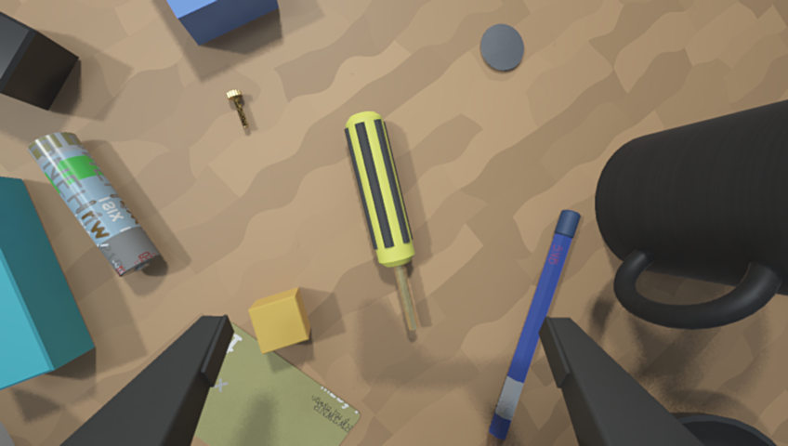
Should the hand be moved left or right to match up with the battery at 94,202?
Left
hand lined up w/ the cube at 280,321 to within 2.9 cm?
Nope
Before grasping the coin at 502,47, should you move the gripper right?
Yep
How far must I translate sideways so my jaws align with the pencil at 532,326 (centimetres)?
Right 7.8 cm
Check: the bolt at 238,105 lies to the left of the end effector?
Yep
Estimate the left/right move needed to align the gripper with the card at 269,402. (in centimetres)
Left 6.1 cm
